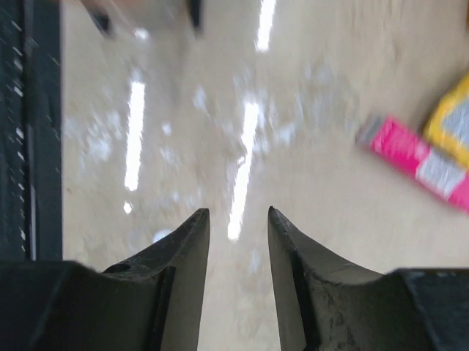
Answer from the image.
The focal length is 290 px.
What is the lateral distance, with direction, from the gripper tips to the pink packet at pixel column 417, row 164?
0.196 metres right
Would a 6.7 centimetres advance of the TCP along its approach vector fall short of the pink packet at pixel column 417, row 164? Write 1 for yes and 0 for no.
1
